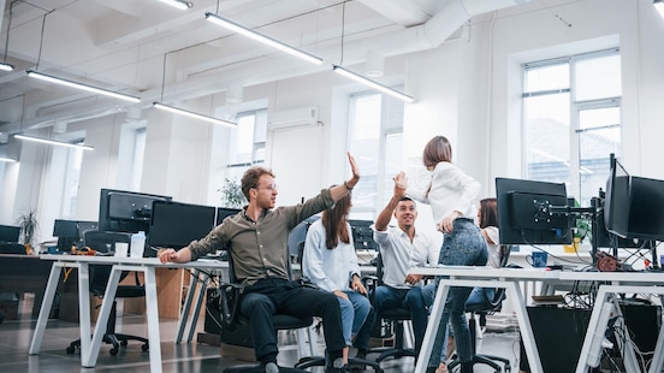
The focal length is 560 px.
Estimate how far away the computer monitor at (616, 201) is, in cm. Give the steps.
Edge pixels: (616, 156), (613, 234)
Real size: about 34.8 cm
Size in pixels = sqrt((616 - 613)^2 + (234 - 156)^2) = 78 px
Depth = focal length * real size / size in pixels = 560 * 34.8 / 78 = 249.8 cm
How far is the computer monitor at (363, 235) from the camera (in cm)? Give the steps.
Edge pixels: (360, 219), (367, 250)
Real size: about 27.1 cm
Size in pixels = sqrt((367 - 360)^2 + (250 - 219)^2) = 32 px
Depth = focal length * real size / size in pixels = 560 * 27.1 / 32 = 474.2 cm
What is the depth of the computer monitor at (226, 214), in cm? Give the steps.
Edge pixels: (215, 225), (241, 209)
Real size: about 21.3 cm
Size in pixels = sqrt((241 - 215)^2 + (225 - 209)^2) = 31 px
Depth = focal length * real size / size in pixels = 560 * 21.3 / 31 = 384.8 cm
